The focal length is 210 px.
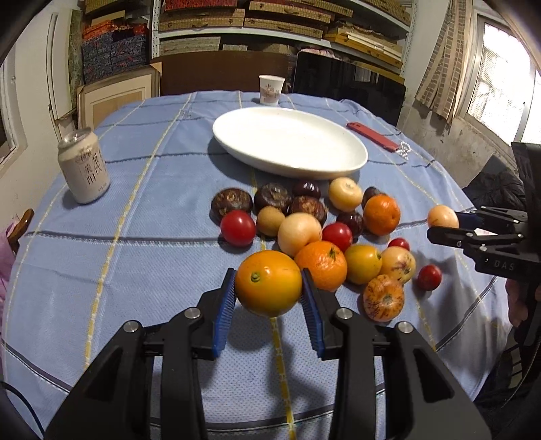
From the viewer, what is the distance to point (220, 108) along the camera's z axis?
46.9 cm

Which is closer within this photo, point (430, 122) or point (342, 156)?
point (342, 156)

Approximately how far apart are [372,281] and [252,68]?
1.39 m

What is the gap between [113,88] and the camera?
82.9 cm

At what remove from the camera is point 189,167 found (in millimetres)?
271

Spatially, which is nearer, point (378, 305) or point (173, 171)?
point (378, 305)

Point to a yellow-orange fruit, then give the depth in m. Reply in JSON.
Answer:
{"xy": [268, 282], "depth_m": 0.100}

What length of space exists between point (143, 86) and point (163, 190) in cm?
122.0

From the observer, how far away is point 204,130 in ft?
1.18

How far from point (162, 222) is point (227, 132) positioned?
0.621 feet

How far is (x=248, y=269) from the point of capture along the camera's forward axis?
10.5 centimetres

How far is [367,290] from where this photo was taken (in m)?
0.15

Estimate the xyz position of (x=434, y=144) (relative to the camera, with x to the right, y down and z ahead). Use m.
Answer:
(1.315, -0.619, 1.151)

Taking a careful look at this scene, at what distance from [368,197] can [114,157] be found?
40.6cm

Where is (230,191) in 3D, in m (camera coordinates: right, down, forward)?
(-0.038, -0.032, 0.211)

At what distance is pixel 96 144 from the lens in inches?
7.09

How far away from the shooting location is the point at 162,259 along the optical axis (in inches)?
6.80

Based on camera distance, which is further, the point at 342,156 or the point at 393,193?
the point at 342,156
